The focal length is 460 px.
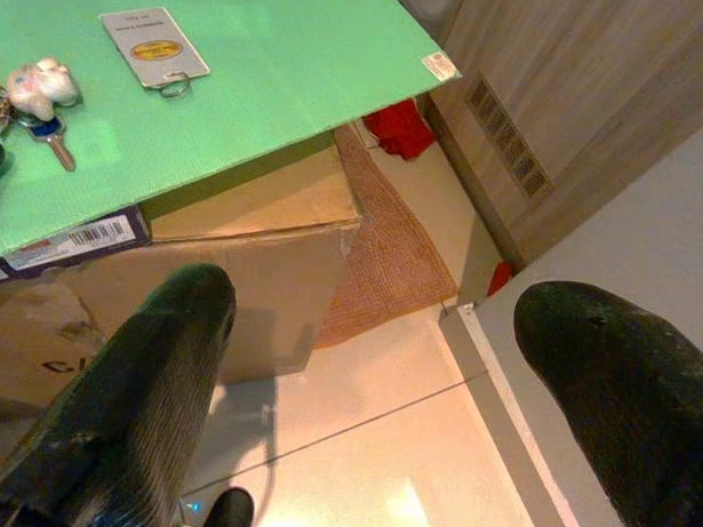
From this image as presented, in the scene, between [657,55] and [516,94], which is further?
[516,94]

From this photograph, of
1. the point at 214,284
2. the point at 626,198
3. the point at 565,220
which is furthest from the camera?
the point at 565,220

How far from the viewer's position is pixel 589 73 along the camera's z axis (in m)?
0.639

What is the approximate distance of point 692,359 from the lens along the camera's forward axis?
67mm

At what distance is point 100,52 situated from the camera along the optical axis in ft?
1.050

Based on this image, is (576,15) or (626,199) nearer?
(626,199)

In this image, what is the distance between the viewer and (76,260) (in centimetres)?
28.9

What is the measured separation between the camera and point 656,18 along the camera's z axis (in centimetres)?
54.4

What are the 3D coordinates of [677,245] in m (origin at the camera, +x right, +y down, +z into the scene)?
(0.315, -0.018, 0.449)

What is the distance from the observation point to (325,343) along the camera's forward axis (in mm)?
809

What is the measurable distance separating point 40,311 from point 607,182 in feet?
2.290

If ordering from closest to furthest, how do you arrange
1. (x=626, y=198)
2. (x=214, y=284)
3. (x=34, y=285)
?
(x=214, y=284)
(x=34, y=285)
(x=626, y=198)

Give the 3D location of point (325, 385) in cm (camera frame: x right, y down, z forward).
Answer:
(-4.6, 20.5, 77.6)

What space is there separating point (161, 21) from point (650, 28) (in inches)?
21.66

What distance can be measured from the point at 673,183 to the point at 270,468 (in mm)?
640

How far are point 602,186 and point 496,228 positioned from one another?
263 millimetres

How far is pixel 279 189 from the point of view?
0.356 m

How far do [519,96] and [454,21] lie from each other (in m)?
0.210

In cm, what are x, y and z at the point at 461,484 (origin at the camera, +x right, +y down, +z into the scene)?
(17.4, 35.3, 74.1)

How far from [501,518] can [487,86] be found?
2.379 ft

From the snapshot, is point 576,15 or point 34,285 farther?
point 576,15

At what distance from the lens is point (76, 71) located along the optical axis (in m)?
0.309

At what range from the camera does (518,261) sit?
2.927 ft
